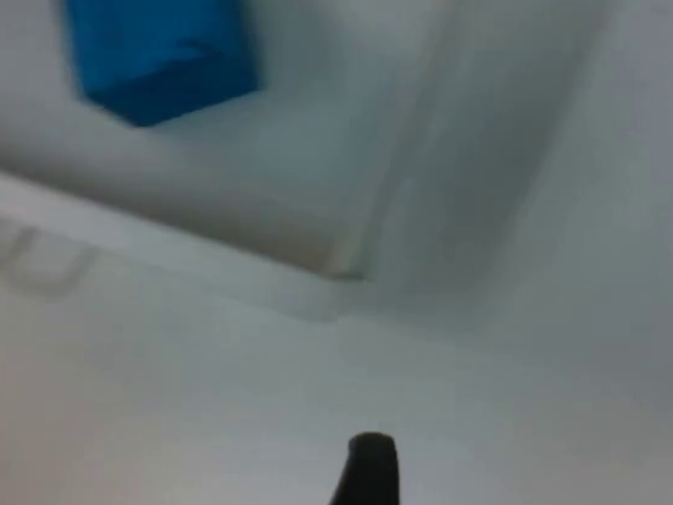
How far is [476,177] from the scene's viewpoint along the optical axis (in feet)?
0.888

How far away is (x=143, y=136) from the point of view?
0.931 ft

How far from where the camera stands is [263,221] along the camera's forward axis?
0.274m

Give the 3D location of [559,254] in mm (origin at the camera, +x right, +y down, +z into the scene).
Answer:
(78, 1, 263)

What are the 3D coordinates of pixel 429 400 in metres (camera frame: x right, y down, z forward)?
(0.033, 0.052, 0.259)

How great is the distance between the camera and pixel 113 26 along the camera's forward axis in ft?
0.764

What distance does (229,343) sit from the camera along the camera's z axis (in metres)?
0.268

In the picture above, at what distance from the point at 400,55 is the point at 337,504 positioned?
8.53 inches

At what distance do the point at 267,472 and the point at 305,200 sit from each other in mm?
99

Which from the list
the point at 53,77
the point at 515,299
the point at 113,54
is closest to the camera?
the point at 113,54

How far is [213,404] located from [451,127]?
13.2 cm

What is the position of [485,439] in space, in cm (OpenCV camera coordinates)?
(5.2, 6.5, 25.5)

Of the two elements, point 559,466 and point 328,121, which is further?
point 328,121

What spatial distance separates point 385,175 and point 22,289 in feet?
0.463

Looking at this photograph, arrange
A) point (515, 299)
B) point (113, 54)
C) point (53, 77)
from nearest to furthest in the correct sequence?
point (113, 54), point (515, 299), point (53, 77)

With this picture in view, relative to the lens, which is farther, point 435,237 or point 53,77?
point 53,77

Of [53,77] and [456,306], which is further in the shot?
[53,77]

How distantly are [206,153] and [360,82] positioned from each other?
0.063 m

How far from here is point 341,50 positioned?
0.929 feet

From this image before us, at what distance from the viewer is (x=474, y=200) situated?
0.269m

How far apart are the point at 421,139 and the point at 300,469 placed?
0.415 feet

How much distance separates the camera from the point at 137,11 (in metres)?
0.233

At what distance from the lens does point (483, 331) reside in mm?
261
